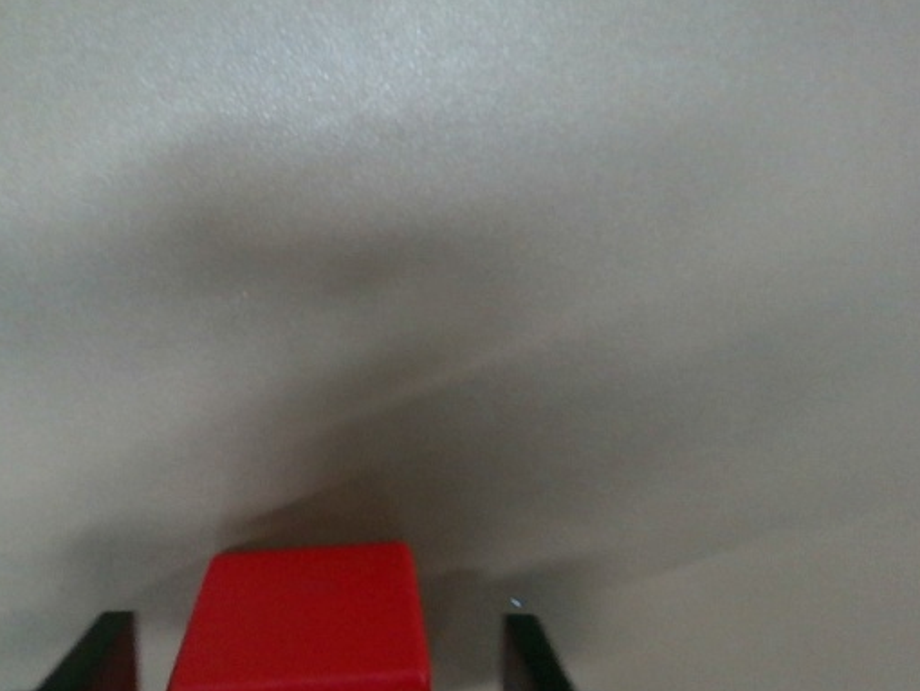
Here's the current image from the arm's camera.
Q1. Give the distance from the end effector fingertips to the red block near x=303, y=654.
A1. About 27 mm from the red block near x=303, y=654.

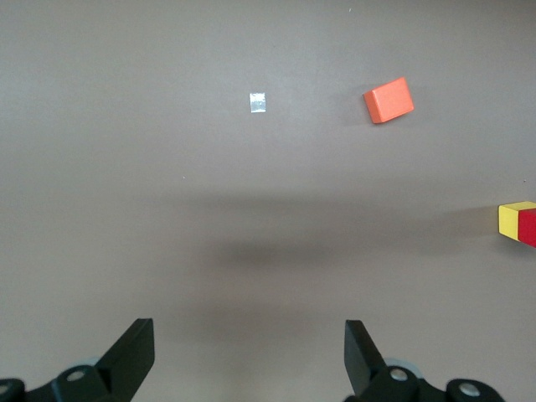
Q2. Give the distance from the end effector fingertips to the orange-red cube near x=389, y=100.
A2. About 413 mm from the orange-red cube near x=389, y=100.

